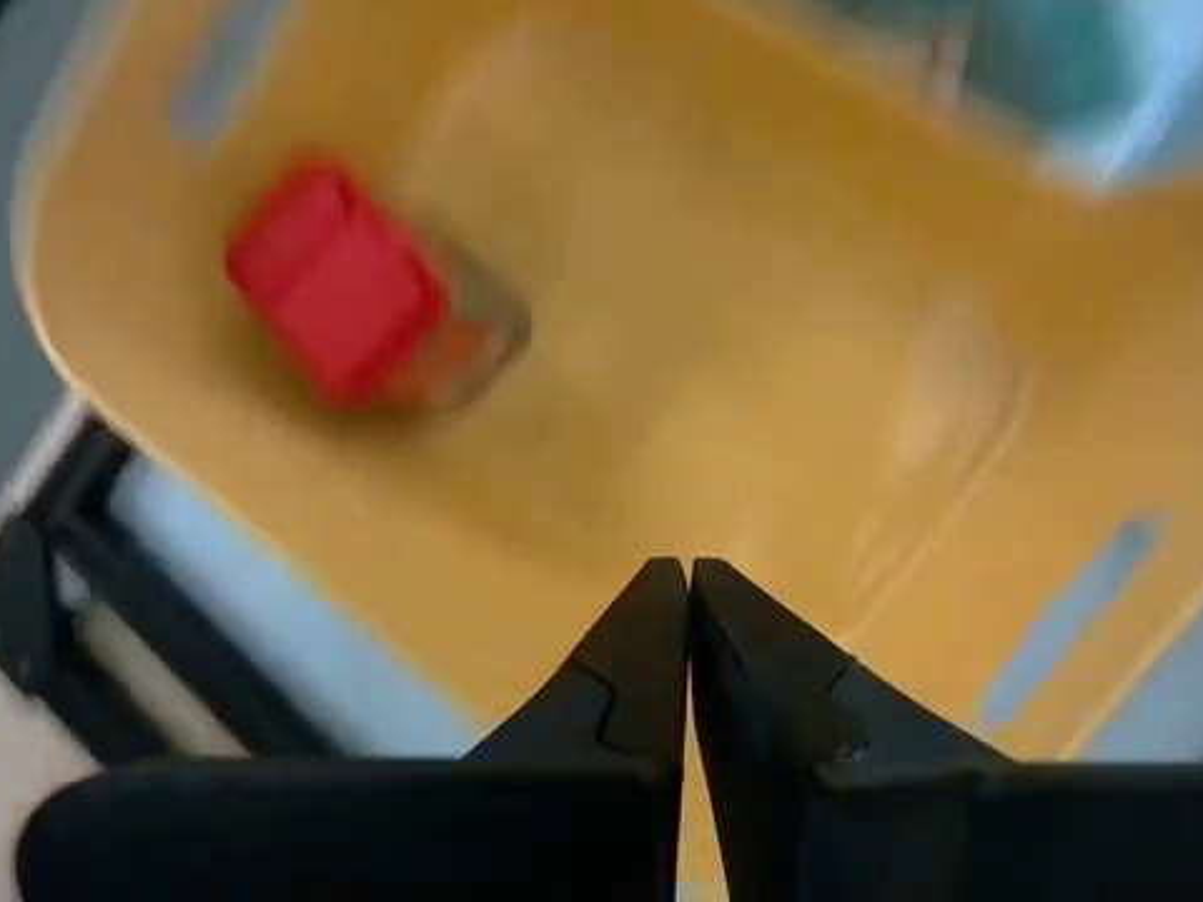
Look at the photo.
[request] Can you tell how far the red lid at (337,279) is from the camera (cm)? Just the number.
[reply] 22.8
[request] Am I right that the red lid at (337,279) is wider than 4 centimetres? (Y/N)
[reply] Y.
